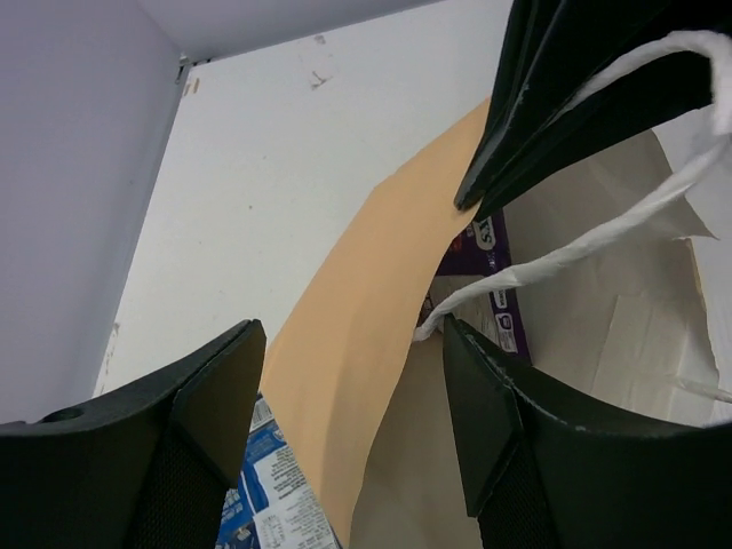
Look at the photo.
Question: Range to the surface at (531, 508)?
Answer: Depth: 7.9 cm.

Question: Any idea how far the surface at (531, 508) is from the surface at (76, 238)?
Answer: It's about 66.9 cm.

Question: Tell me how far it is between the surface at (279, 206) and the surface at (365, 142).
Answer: Looks like 13.3 cm.

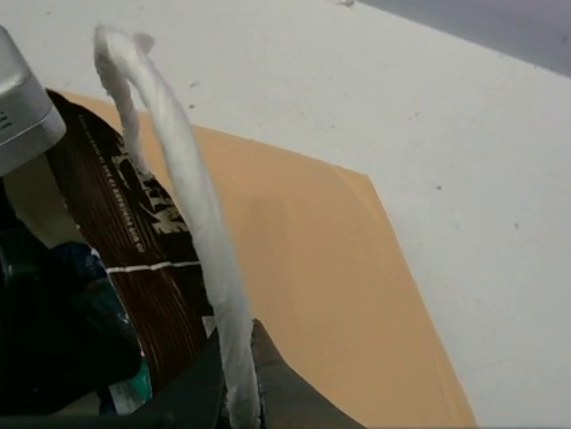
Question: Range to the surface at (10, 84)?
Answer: Depth: 13.7 cm.

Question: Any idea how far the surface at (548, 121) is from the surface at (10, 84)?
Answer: It's about 52.7 cm.

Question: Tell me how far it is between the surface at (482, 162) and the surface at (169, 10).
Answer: Looks like 35.9 cm.

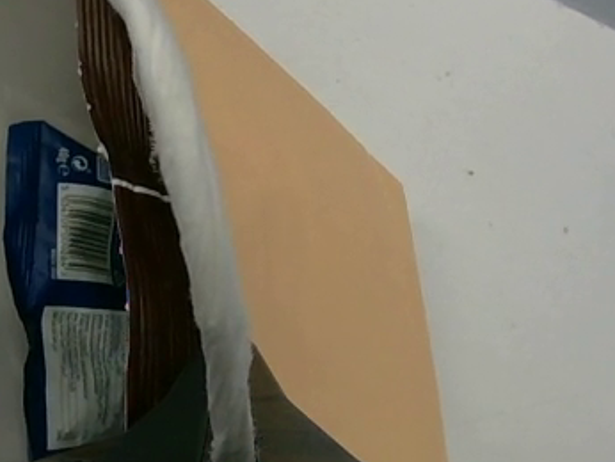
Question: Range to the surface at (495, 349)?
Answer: Depth: 45.6 cm.

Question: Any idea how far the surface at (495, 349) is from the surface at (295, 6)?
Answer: It's about 28.8 cm.

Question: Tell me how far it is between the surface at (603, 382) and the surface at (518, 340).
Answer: Looks like 6.0 cm.

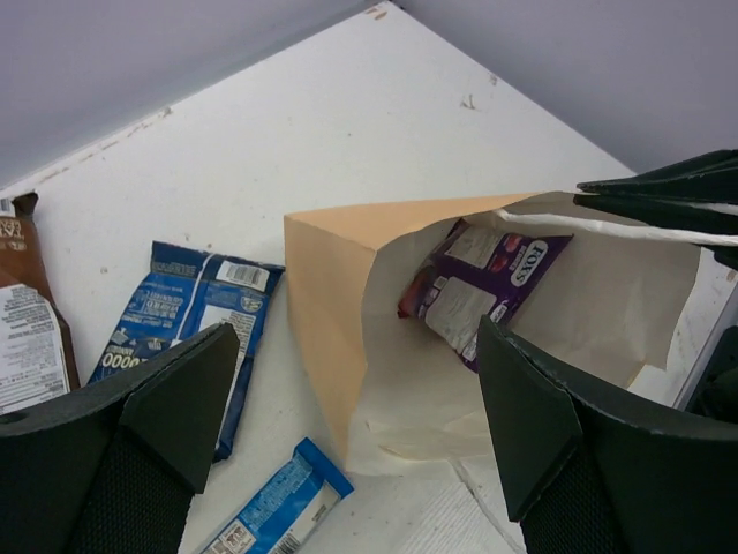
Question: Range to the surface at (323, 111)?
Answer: Depth: 62.7 cm.

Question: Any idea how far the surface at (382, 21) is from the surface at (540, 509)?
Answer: It's about 81.5 cm.

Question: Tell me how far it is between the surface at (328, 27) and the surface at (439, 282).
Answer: Looks like 53.0 cm.

